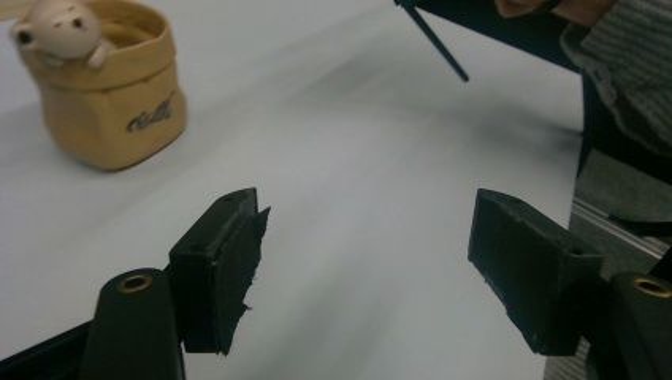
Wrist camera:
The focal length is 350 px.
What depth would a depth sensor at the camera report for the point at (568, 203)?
290 mm
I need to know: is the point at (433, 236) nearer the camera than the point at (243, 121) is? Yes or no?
yes
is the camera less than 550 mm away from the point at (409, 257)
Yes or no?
yes
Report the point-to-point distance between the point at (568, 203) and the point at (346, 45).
280 mm
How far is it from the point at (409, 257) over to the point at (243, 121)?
169 mm
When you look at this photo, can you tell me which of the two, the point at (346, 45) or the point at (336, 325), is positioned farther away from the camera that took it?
the point at (346, 45)
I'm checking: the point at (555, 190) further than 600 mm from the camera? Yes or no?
no
